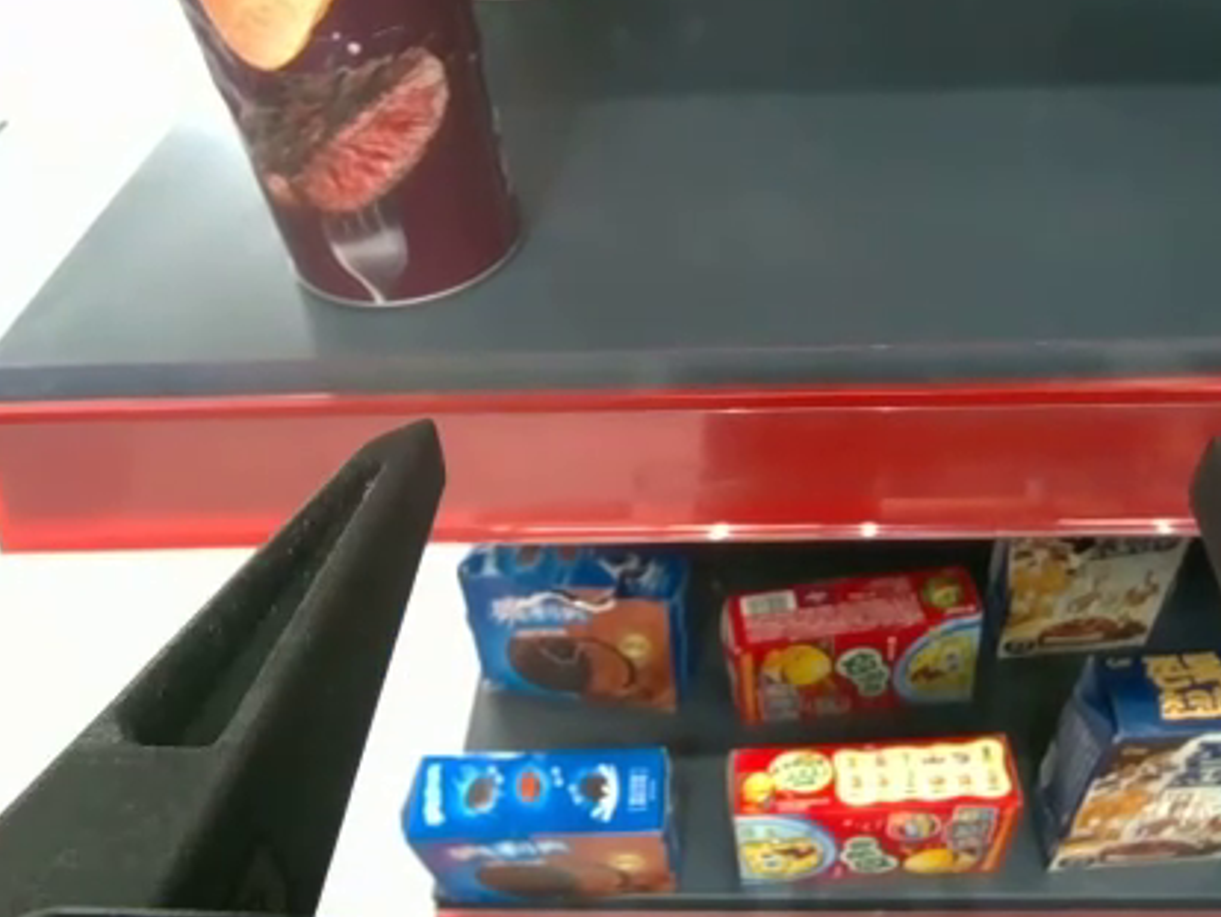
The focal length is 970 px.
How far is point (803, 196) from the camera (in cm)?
27.6
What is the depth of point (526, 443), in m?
0.236
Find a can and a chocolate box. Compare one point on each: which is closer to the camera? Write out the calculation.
Can: pixel (337, 51), depth ≈ 20.6 cm
Chocolate box: pixel (535, 827), depth ≈ 46.4 cm
Depths: 20.6 < 46.4
Closer to the camera: can
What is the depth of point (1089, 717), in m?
0.463
